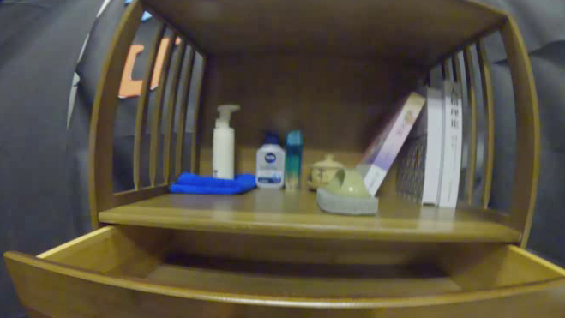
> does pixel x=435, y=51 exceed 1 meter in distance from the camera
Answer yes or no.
No
